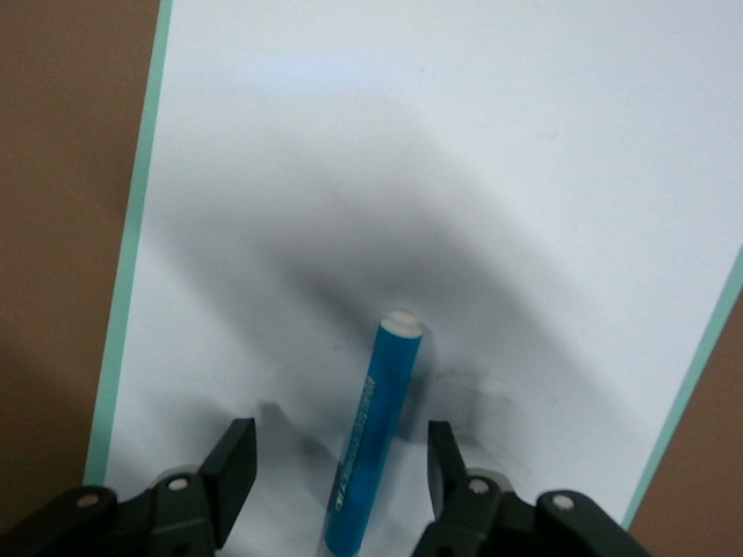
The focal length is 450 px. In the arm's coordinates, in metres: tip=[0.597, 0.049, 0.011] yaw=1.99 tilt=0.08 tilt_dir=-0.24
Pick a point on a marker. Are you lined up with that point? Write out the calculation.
Marker: pixel (369, 435)
Where the gripper would land: (345, 438)
Offset right in the image: about 0.010 m
Offset up in the image: about 0.004 m
Image right, in the arm's axes = (cos(yaw), sin(yaw)) = (cos(1.99), sin(1.99)) = (-0.407, 0.913)
Image up, in the arm's axes = (-sin(yaw), cos(yaw)) = (-0.913, -0.407)
Move = offset right * image right + offset up * image up = 0.010 * (-0.407, 0.913) + 0.004 * (-0.913, -0.407) = (-0.008, 0.008) m
Goal = tip + move = (0.597, 0.049) + (-0.008, 0.008) = (0.589, 0.057) m
Length of the move = sqrt((-0.008)^2 + 0.008^2) = 0.011 m
Lined up (within 0.02 m)? 0.011 < 0.02, so yes
